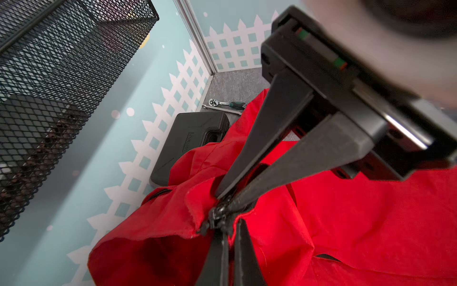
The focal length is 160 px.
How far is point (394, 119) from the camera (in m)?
0.065
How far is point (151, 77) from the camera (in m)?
0.477
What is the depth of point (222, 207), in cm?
9.1
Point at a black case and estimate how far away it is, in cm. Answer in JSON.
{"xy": [197, 128], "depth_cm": 50.3}
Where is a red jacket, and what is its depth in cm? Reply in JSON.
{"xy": [384, 227], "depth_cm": 28.9}
